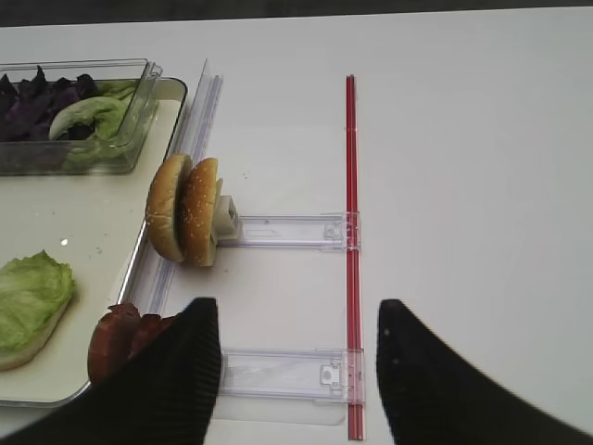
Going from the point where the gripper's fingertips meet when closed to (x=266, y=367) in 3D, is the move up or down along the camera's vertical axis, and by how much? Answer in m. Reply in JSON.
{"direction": "down", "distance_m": 0.086}

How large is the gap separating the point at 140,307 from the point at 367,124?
0.293 metres

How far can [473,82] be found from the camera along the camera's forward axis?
52.4 cm

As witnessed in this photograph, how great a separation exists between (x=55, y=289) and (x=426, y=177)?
0.345m

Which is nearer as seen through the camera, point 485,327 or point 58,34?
point 485,327

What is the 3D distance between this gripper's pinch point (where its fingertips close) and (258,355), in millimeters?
240

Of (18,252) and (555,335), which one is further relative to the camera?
(18,252)

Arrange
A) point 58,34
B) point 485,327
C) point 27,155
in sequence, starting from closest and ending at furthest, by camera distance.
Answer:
point 485,327
point 27,155
point 58,34

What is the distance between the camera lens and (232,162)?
47.2 cm

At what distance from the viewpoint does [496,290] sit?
1.194ft

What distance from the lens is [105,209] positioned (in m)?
0.441

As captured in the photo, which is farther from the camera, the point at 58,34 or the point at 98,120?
the point at 58,34

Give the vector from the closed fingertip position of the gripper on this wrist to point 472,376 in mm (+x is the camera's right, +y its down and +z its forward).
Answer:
(31, -3, -39)

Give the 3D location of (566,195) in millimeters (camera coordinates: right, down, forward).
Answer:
(244, -12, 417)

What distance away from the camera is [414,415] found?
87mm

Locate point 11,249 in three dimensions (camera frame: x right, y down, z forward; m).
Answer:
(-0.264, 0.038, 0.418)

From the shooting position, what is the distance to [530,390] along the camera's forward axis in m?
0.317

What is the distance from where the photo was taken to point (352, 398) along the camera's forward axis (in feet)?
1.053

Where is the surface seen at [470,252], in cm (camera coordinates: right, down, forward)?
(14.6, 3.8, 38.7)

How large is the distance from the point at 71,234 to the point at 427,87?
0.408m

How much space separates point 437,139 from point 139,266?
1.043ft

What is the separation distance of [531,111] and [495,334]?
0.264 meters

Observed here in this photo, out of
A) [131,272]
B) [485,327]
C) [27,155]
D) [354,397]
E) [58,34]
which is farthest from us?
[58,34]

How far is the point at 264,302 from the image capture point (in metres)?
0.371

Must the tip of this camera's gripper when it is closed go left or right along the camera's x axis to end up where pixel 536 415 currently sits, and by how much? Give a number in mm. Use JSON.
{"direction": "right", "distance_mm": 36}

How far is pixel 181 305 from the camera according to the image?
1.230 feet

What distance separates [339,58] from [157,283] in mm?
356
